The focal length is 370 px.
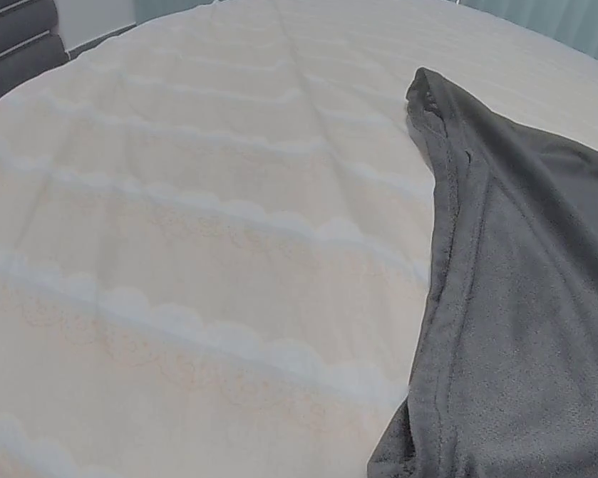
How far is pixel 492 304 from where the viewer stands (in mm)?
168

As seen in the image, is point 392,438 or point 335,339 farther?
point 335,339

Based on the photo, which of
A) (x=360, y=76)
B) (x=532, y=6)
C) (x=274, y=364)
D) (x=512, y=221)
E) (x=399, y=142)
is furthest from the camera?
(x=532, y=6)

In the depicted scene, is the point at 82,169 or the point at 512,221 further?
the point at 82,169

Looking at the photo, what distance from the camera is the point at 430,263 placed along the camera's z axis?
193 millimetres

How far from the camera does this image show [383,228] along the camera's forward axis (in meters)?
0.211

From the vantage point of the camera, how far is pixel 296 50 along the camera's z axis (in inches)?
17.79

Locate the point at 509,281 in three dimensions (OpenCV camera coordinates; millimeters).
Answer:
(114, 20, 179)

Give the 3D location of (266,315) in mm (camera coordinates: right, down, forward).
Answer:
(-15, 34, 167)

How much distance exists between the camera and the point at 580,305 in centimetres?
16.8

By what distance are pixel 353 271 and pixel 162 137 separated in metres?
0.188

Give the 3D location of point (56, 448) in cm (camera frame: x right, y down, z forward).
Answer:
(-10.7, 7.9, 13.0)

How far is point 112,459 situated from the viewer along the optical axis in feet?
0.412

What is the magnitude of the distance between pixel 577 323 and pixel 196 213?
22.2 centimetres

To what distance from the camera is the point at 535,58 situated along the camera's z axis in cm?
64.6

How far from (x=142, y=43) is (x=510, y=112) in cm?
43.9

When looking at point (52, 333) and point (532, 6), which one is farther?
point (532, 6)

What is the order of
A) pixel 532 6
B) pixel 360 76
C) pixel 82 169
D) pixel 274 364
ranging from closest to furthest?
pixel 274 364 → pixel 82 169 → pixel 360 76 → pixel 532 6

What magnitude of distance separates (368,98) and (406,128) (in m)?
0.069

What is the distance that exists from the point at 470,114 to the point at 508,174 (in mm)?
71

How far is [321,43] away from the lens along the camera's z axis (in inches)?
19.04

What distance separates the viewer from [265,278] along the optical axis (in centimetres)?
18.2

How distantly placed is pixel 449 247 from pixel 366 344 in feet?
0.260
